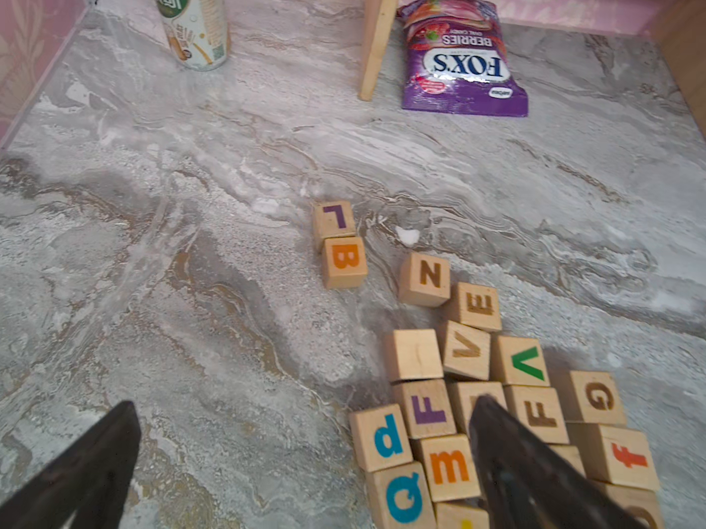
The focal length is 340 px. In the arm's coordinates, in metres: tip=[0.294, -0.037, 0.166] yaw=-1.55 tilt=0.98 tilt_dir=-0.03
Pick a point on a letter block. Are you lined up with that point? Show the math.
Letter block: at (382, 446)
Where the gripper would land, going straight down: (289, 420)
Offset right in the picture ≈ 0.055 m
Offset up in the picture ≈ -0.013 m
Picture right, in the arm's axes = (cos(yaw), sin(yaw)) = (cos(-1.55), sin(-1.55)) = (0.021, -1.000)
Picture up, in the arm's axes = (-sin(yaw), cos(yaw)) = (1.000, 0.021)
Move = offset right × picture right + offset up × picture up = 0.055 × (0.021, -1.000) + (-0.013) × (1.000, 0.021) = (-0.012, -0.055) m
Target = tip + move = (0.294, -0.037) + (-0.012, -0.055) = (0.282, -0.092) m
Length of the move = √((-0.012)² + (-0.055)²) = 0.056 m
Lined up (within 0.02 m)? 0.056 ≥ 0.02, so no
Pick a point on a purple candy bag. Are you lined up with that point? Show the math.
Purple candy bag: at (459, 72)
Where the gripper would land, going straight down: (289, 420)
Offset right in the picture ≈ 0.172 m
Offset up in the picture ≈ 0.300 m
Picture right, in the arm's axes = (cos(yaw), sin(yaw)) = (cos(-1.55), sin(-1.55)) = (0.021, -1.000)
Picture up, in the arm's axes = (-sin(yaw), cos(yaw)) = (1.000, 0.021)
Move = offset right × picture right + offset up × picture up = 0.172 × (0.021, -1.000) + 0.300 × (1.000, 0.021) = (0.304, -0.166) m
Target = tip + move = (0.294, -0.037) + (0.304, -0.166) = (0.598, -0.203) m
Length of the move = √(0.304² + (-0.166)²) = 0.346 m
Lined up (within 0.02 m)? 0.346 ≥ 0.02, so no
